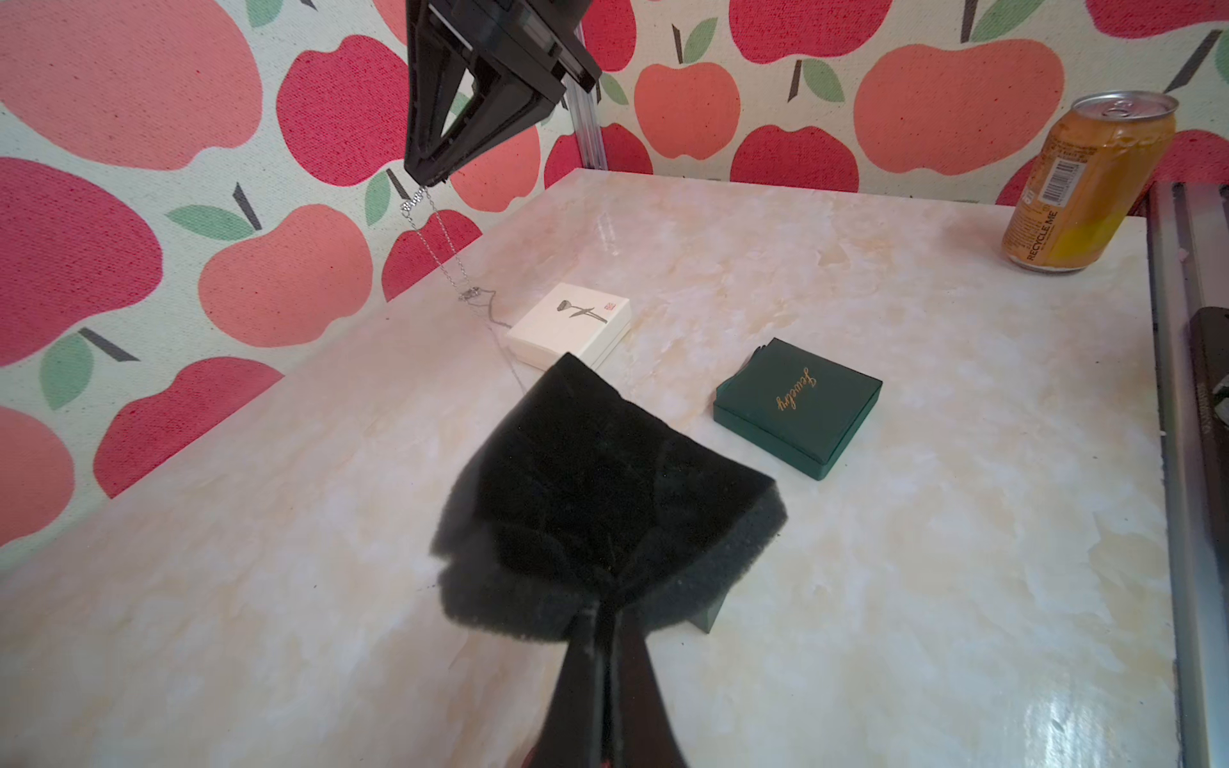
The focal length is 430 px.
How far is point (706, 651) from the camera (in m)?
0.233
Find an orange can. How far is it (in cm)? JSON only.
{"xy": [1107, 142], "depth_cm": 30.3}
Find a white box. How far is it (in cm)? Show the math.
Location: (578, 321)
Edges: (523, 318), (617, 342)
Span in pixels = √((617 - 523)² + (342 - 318)²) = 97 px
Actual span ≈ 9.5 cm
Distance = focal length × actual span / span in pixels = 430 × 9.5 / 97 = 42.1 cm
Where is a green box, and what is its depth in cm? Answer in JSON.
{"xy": [795, 401], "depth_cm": 30.8}
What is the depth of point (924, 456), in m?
0.283
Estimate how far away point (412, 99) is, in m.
0.207
